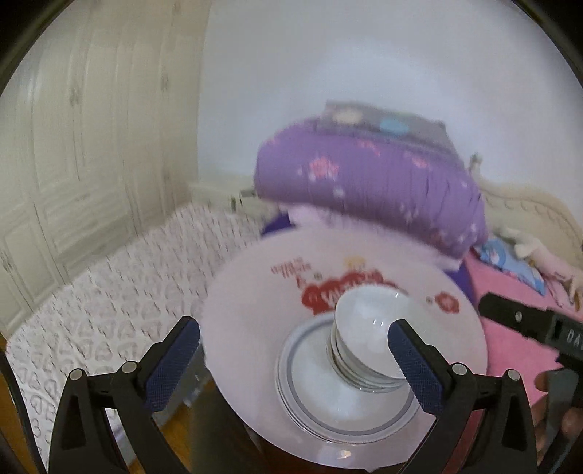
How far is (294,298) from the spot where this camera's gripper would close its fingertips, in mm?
318

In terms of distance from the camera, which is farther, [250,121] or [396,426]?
[250,121]

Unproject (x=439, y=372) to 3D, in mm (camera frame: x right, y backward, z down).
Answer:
(54, -65, 43)

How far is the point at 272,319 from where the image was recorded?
0.395 m

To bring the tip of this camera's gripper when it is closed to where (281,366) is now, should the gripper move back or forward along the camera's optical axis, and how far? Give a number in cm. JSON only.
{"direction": "forward", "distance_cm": 18.2}

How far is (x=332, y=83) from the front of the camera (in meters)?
1.021

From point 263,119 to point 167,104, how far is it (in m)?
0.934

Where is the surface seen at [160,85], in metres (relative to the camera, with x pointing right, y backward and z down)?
(-1.031, -1.264, -1.324)

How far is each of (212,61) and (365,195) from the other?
4.929 ft

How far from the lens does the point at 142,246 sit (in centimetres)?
119.1

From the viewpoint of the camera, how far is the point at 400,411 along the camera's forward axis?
0.262 m

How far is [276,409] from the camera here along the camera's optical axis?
10.17 inches

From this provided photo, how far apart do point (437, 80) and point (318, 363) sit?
1.339 meters

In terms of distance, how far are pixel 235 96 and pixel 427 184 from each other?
4.336 ft

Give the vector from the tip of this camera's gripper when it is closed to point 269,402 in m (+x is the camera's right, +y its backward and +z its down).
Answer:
(-0.029, -0.138, 0.166)

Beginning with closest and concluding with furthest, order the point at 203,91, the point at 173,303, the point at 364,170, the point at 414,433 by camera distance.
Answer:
the point at 414,433
the point at 364,170
the point at 173,303
the point at 203,91

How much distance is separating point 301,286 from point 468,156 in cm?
119.4

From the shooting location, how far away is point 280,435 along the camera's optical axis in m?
0.223

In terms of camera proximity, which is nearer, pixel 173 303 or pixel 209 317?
pixel 209 317

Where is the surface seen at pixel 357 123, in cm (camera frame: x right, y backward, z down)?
(24.7, -74.6, -48.1)

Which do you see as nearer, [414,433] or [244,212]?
[414,433]

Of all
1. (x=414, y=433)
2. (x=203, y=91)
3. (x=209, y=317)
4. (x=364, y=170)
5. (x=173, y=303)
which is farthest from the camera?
(x=203, y=91)

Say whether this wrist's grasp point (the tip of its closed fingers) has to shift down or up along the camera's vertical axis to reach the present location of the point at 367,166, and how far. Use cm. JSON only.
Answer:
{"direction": "up", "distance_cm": 29.5}

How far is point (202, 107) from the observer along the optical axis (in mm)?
1392

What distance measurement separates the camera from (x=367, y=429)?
9.31 inches

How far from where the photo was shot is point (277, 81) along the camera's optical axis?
3.679ft

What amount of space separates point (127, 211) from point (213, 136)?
35.16 inches
